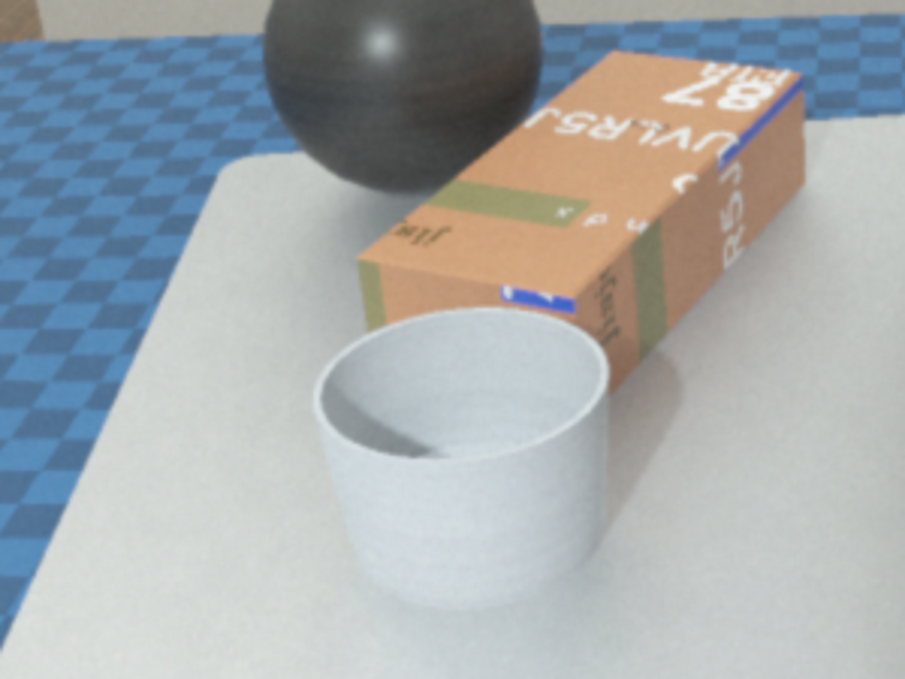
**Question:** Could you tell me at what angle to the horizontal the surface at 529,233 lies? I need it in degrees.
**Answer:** approx. 0 degrees

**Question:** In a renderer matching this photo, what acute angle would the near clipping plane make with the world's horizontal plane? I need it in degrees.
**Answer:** approx. 61 degrees

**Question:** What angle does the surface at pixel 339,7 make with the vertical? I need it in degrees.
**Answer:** approx. 40 degrees

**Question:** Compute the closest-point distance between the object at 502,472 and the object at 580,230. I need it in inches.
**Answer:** approx. 0.5 inches

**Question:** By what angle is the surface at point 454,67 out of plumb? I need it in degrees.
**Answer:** approx. 12 degrees

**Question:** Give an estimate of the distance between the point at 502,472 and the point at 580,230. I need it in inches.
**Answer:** approx. 3.3 inches

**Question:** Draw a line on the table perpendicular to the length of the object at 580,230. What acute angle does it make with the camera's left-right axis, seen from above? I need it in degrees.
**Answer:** approx. 35 degrees

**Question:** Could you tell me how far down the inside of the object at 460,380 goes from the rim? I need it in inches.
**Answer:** approx. 1.0 inches

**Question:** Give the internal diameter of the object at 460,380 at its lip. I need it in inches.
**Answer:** approx. 1.9 inches

